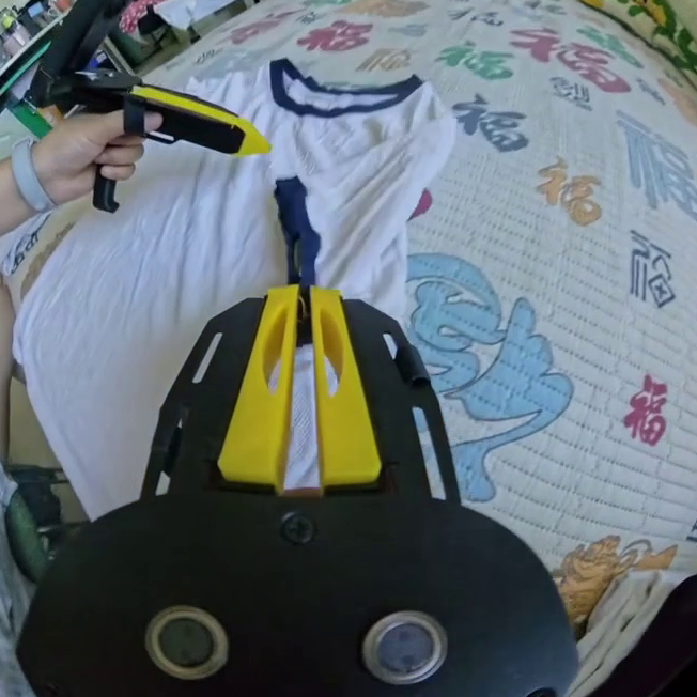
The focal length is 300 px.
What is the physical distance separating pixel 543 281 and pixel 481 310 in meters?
0.051

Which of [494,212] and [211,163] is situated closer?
[494,212]

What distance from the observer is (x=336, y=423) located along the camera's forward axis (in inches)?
2.88

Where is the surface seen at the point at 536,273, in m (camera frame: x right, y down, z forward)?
(0.127, -0.045, 0.178)

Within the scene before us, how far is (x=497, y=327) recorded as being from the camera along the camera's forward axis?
0.575ft

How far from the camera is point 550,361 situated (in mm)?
166

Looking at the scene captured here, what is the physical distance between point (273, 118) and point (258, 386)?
0.319 m

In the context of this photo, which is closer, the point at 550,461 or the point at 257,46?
the point at 550,461

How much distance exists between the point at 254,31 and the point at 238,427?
2.392ft

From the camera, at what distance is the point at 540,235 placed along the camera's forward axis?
0.600ft

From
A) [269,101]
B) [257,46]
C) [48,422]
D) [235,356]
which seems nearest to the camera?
[235,356]

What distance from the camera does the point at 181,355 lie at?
0.204m

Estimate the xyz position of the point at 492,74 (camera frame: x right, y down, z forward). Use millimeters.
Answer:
(179, -293, 229)

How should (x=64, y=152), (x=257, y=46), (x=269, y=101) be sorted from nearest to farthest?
(x=64, y=152) < (x=269, y=101) < (x=257, y=46)

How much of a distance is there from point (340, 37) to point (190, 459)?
54.1 centimetres

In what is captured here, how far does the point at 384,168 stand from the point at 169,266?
204 mm

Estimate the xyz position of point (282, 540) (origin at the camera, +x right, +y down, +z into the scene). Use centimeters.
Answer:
(-1.0, 3.5, 4.8)

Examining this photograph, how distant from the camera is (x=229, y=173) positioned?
9.57 inches

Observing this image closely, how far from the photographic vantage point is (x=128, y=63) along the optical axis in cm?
98.6

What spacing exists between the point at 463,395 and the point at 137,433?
23.2 centimetres

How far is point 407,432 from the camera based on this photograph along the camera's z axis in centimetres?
7.3

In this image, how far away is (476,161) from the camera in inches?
8.01

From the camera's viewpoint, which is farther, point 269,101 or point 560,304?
point 269,101
